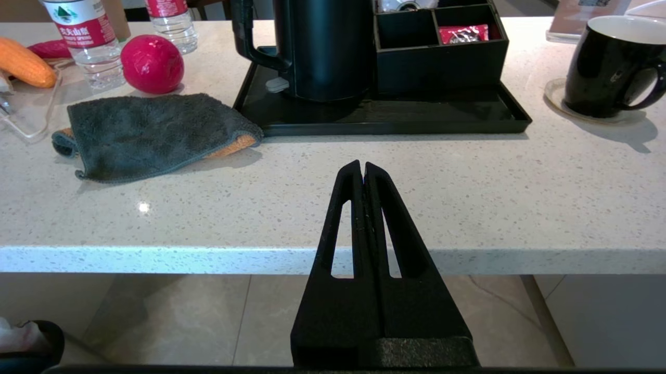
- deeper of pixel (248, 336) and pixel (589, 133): Pixel (248, 336)
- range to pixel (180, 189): 35.4 cm
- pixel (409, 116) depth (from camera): 43.9 cm
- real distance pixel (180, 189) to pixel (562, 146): 43.0 cm
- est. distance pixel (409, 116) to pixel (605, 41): 22.4 cm
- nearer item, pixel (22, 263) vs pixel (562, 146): Pixel (22, 263)
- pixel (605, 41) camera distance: 37.1 cm
